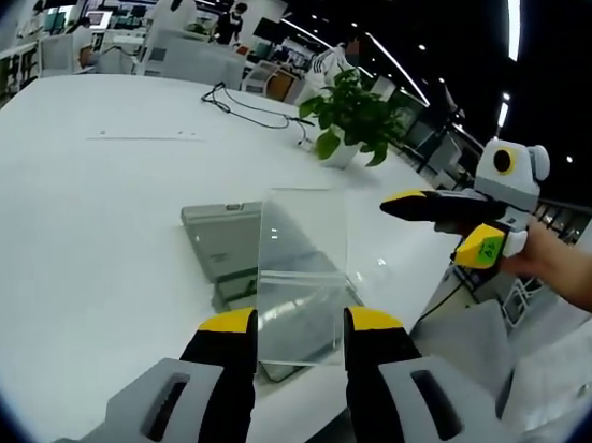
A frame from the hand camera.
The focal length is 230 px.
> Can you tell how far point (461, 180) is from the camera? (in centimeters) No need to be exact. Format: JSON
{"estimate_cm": 386}
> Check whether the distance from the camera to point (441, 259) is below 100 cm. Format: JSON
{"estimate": true}
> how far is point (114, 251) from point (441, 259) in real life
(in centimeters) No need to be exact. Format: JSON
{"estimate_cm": 80}
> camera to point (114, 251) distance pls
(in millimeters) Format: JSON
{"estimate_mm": 204}
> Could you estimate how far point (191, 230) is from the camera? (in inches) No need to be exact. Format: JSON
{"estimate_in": 10}
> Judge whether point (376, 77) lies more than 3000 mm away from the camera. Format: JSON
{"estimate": true}
